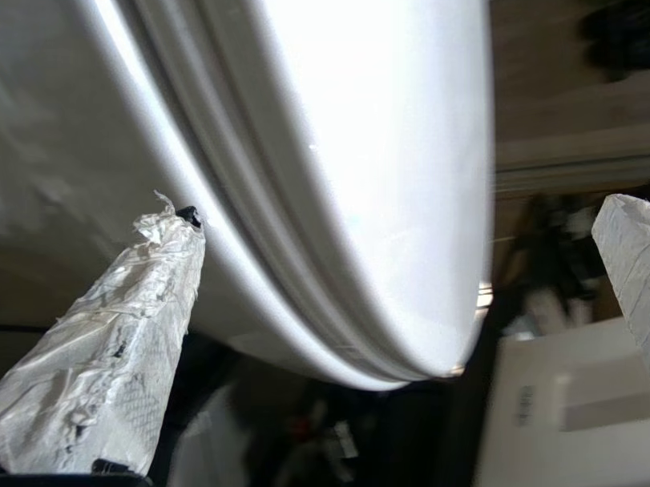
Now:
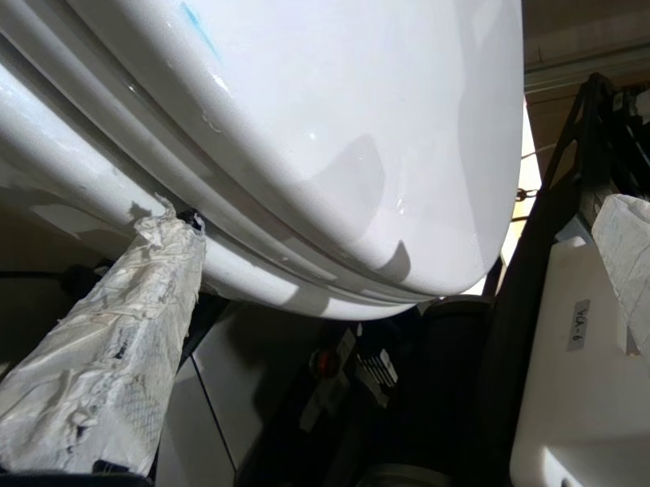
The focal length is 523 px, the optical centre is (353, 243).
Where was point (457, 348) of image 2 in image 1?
[420, 421]
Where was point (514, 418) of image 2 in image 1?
[472, 481]
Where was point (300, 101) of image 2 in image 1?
[387, 256]
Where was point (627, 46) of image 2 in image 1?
[563, 161]
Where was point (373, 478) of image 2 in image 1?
out of view
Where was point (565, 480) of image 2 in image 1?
out of view
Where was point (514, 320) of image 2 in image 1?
[472, 399]
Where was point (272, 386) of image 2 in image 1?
[257, 447]
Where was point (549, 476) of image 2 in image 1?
out of view
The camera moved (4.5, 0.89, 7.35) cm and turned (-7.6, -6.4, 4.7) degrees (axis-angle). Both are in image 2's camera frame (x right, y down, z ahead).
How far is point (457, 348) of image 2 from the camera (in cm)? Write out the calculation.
In image 1: (420, 421)
Lens distortion: small
Corrected for the turn = (420, 421) rotated by (7.6, 6.4, -4.7) degrees = (489, 341)
Disparity in x = 489 - 457 = 32 px
Pixels from centre = 489 - 353 = 136 px
Depth = (focal length · move right - pixels from centre · move ahead) / disparity = (523 · 4.5 - 136 · 7.35) / 32 = (2353.5 - 999.6) / 32 = 1353.9 / 32 = 42.3 cm
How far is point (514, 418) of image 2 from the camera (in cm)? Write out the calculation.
In image 1: (472, 481)
Lens distortion: small
Corrected for the turn = (472, 481) rotated by (7.6, 6.4, -4.7) degrees = (544, 395)
Disparity in x = 544 - 514 = 30 px
Pixels from centre = 544 - 353 = 191 px
Depth = (focal length · move right - pixels from centre · move ahead) / disparity = (523 · 4.5 - 191 · 7.35) / 30 = (2353.5 - 1403.85) / 30 = 949.65 / 30 = 31.7 cm
